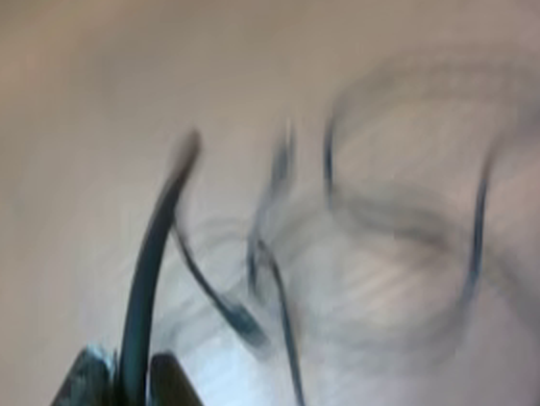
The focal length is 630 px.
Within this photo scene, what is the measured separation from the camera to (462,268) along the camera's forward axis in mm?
459

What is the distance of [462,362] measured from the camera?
44.4cm

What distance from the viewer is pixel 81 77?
1.742 feet

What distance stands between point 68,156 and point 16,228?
0.075 metres

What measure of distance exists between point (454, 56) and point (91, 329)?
0.345 m

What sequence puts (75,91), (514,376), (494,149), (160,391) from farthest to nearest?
(75,91) → (494,149) → (514,376) → (160,391)

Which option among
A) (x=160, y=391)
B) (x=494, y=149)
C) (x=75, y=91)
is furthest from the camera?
(x=75, y=91)

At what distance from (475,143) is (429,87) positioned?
53 millimetres

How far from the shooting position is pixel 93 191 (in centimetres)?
50.2

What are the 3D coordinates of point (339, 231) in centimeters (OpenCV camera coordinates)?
(4.7, 2.0, 47.3)

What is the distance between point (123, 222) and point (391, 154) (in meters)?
0.210

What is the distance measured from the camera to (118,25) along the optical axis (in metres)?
0.540

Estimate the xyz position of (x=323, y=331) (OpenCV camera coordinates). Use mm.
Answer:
(34, 88, 457)

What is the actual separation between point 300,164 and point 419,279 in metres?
0.116

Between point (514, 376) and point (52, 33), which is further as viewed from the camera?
point (52, 33)

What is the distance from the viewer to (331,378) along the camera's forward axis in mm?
448

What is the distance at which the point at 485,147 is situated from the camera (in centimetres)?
47.9

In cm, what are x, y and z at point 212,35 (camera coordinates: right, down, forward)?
(-5.0, -14.3, 52.7)

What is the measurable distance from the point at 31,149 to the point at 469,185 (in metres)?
0.348

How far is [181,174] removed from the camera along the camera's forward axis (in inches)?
19.58

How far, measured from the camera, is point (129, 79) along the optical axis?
525mm

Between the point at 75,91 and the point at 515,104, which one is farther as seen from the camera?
the point at 75,91
